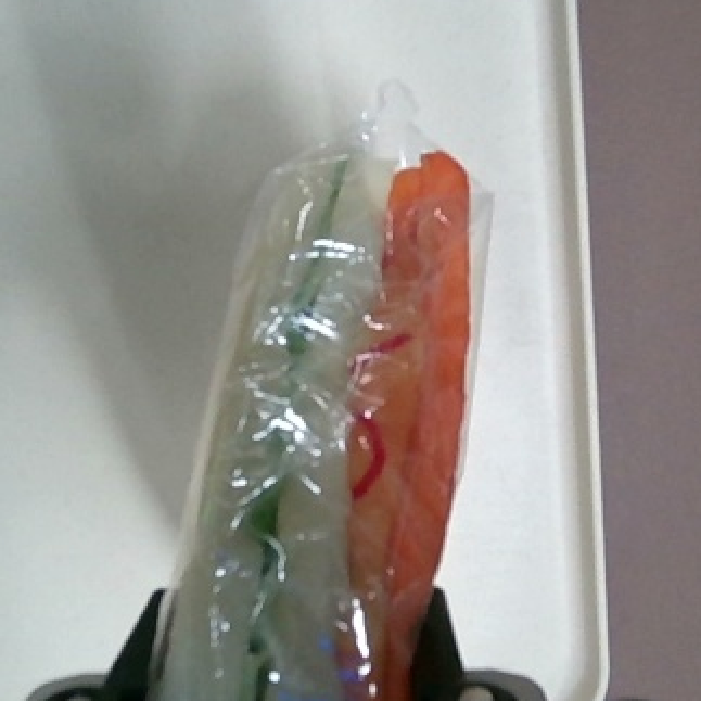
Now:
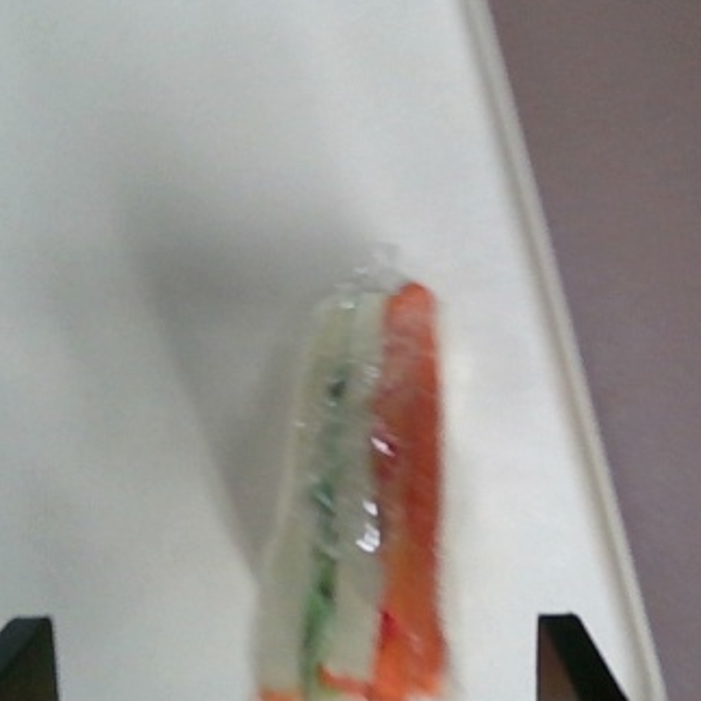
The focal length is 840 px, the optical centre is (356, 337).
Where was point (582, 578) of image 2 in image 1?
[548, 557]
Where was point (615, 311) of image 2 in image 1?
[639, 281]
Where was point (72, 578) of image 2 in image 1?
out of view
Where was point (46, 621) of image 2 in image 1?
on the gripper
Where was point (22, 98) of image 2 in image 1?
out of view
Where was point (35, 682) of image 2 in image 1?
on the gripper
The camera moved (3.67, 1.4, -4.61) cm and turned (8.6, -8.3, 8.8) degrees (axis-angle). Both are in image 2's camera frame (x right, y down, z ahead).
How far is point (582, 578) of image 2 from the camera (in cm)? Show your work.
Match in image 1: (548, 557)
Lens distortion: small
With the camera's turn undone = (548, 557) rotated by (-8.6, 8.3, -8.8) degrees = (741, 667)
Parallax in x = 741 - 582 = 159 px
Pixels from centre = 741 - 356 = 385 px
Depth = (focal length * move right - pixels from centre * move ahead) / parallax = (840 * 3.67 - 385 * (-4.61)) / 159 = (3082.8 - (-1774.85)) / 159 = 4857.65 / 159 = 30.6 cm
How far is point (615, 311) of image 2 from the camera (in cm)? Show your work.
Match in image 1: (639, 281)
Lens distortion: small
With the camera's turn undone = (639, 281) rotated by (-8.6, 8.3, -8.8) degrees = (778, 352)
Parallax in x = 778 - 615 = 163 px
Pixels from centre = 778 - 356 = 422 px
Depth = (focal length * move right - pixels from centre * move ahead) / parallax = (840 * 3.67 - 422 * (-4.61)) / 163 = (3082.8 - (-1945.42)) / 163 = 5028.22 / 163 = 30.8 cm
